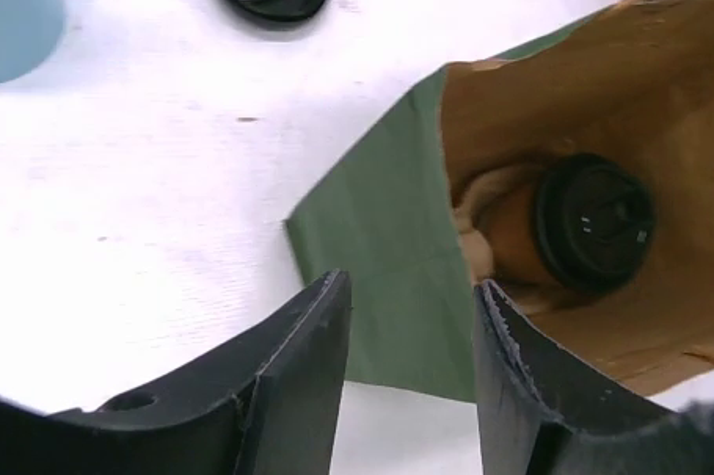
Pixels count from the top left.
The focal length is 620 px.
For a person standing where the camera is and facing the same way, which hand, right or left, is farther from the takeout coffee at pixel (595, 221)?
left
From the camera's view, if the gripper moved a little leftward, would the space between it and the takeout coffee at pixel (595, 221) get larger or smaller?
larger
